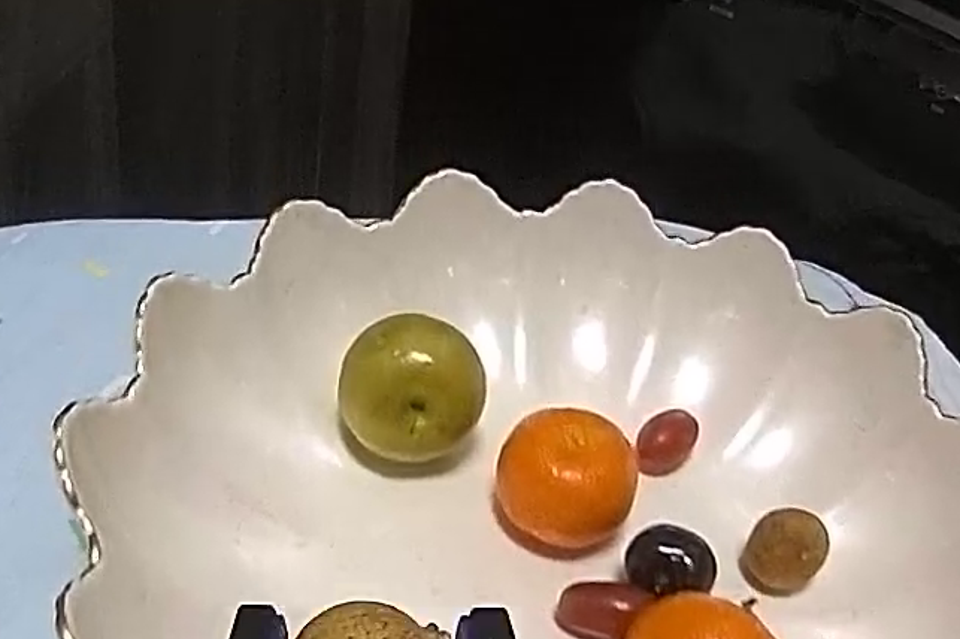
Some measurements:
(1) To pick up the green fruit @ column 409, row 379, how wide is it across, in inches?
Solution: 1.9
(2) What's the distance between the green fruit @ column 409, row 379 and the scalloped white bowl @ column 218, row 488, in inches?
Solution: 2.7
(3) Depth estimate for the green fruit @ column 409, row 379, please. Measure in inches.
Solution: 11.3
